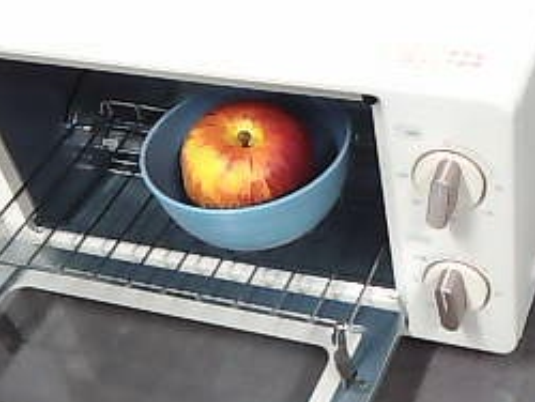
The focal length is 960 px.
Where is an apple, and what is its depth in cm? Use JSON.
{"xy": [247, 152], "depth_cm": 51.4}
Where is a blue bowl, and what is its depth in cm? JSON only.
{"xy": [270, 223], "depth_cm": 50.6}
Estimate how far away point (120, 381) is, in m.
0.603
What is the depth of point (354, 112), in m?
0.535
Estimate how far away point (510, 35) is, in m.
0.458
